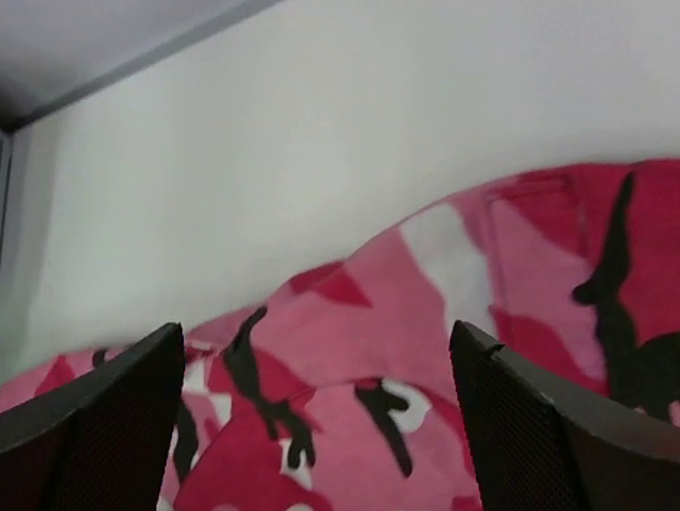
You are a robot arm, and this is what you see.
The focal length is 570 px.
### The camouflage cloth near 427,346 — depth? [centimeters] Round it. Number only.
35

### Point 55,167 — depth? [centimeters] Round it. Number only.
63

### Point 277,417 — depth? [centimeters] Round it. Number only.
40

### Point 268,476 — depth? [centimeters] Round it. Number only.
41

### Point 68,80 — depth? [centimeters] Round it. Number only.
64

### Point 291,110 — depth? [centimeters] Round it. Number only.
47

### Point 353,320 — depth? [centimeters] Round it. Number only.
36

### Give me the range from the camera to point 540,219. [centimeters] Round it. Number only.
32

